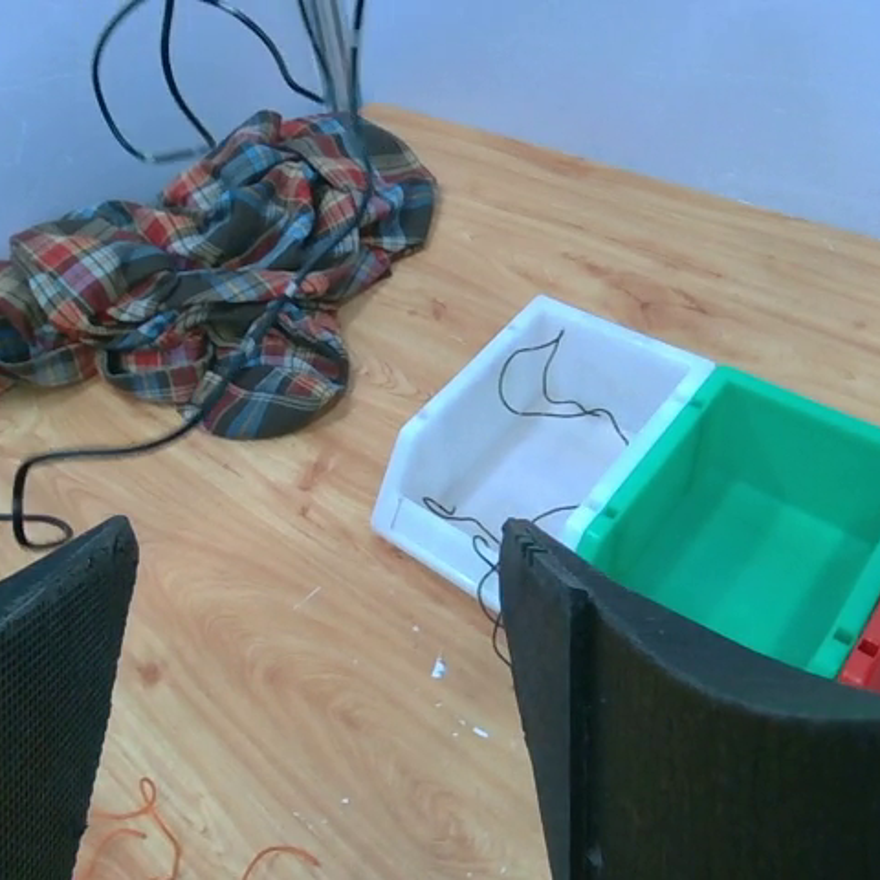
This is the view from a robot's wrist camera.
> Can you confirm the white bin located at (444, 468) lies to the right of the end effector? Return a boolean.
True
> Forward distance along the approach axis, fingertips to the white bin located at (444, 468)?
0.221 metres.
